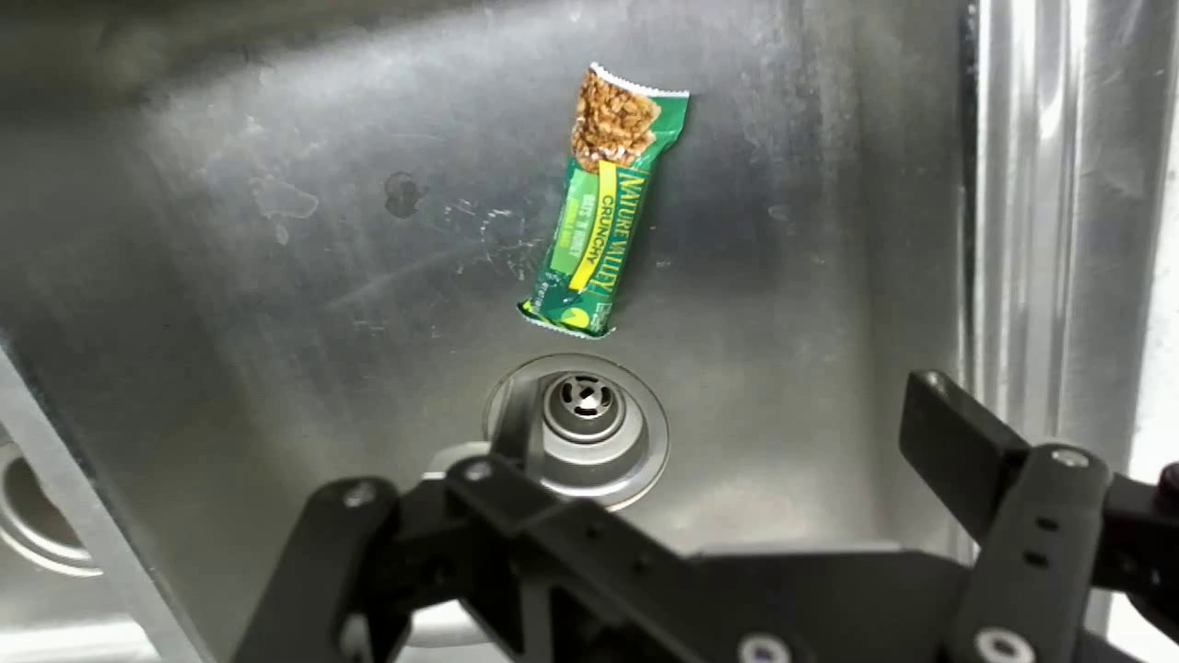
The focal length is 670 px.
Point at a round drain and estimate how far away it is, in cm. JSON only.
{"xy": [600, 412], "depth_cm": 43.4}
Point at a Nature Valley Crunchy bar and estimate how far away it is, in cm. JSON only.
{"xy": [628, 122], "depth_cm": 31.6}
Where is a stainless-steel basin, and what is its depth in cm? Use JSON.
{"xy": [284, 164], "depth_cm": 35.2}
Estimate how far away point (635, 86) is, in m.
0.308
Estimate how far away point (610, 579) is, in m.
0.082
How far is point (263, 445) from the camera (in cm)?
40.4
